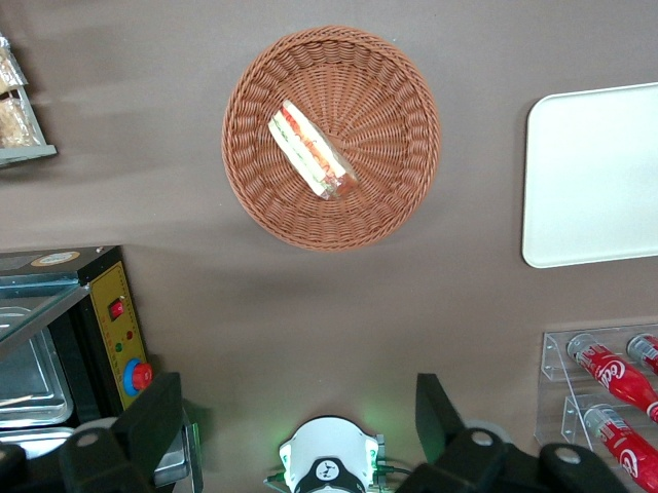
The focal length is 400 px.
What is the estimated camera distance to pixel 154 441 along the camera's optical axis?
0.126 m

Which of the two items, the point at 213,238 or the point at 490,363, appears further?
the point at 490,363

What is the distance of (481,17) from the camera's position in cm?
53.2

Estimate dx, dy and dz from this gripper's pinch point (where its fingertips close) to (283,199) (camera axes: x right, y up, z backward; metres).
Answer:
(-0.060, 0.130, -0.432)

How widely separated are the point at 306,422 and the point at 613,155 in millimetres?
672

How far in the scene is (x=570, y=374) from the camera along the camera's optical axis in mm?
715

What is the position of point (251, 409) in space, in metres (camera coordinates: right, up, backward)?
(-0.149, -0.291, -0.734)

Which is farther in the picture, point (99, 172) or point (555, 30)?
point (99, 172)

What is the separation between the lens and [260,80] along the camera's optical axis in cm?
52.3

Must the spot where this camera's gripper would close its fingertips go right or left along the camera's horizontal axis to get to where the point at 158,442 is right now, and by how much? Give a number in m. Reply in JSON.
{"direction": "left", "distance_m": 0.044}

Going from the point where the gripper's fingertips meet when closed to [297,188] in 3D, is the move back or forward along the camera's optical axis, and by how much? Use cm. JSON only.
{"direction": "forward", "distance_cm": 42.9}

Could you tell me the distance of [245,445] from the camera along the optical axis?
29.97 inches

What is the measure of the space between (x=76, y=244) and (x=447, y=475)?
695 millimetres

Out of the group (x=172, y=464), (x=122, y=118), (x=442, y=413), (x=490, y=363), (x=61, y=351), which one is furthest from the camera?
(x=490, y=363)

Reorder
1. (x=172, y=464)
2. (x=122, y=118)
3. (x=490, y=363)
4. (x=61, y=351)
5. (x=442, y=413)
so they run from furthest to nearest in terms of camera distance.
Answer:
1. (x=490, y=363)
2. (x=172, y=464)
3. (x=122, y=118)
4. (x=61, y=351)
5. (x=442, y=413)

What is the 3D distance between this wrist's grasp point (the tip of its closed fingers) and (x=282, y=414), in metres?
0.633

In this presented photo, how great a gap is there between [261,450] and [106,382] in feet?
1.108

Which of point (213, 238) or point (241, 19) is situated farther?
point (213, 238)

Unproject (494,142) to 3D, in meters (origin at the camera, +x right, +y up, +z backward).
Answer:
(0.239, 0.162, -0.585)

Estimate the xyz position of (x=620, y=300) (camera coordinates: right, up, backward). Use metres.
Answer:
(0.490, -0.083, -0.673)

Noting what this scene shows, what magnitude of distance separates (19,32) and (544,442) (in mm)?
1083

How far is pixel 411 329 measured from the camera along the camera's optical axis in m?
0.685

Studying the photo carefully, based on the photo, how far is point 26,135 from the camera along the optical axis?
549mm

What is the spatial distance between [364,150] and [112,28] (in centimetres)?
37.6

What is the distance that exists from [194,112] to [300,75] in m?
0.160

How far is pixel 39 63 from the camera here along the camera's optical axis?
1.777ft

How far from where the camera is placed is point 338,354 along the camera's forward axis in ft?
2.293
